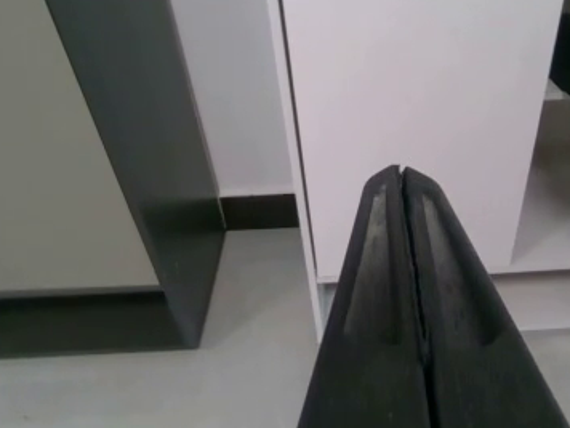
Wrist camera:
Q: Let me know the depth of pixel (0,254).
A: 67.0 centimeters
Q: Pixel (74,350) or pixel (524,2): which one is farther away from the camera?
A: Pixel (74,350)
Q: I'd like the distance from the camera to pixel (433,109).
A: 50.1 centimeters
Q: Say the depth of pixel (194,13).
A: 73.8 centimeters
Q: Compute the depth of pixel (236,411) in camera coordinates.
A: 70.4 centimeters
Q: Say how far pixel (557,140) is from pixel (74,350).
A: 77.3 centimeters
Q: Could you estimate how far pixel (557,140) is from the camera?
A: 77.3 centimeters
